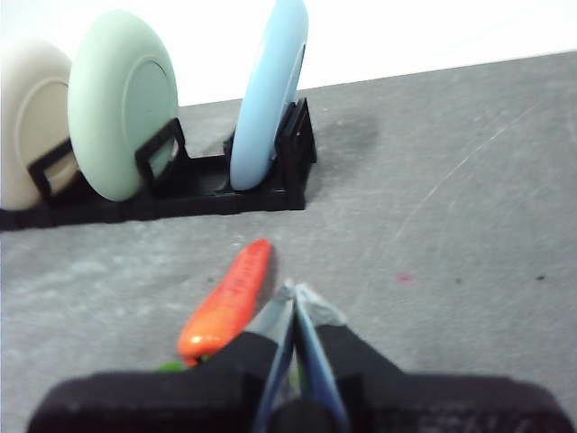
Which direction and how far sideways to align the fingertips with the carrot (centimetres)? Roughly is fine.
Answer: Left: 5 cm.
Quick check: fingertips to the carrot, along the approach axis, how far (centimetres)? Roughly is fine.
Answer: 12 cm.
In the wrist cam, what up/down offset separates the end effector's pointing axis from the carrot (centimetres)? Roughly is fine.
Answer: Down: 8 cm.
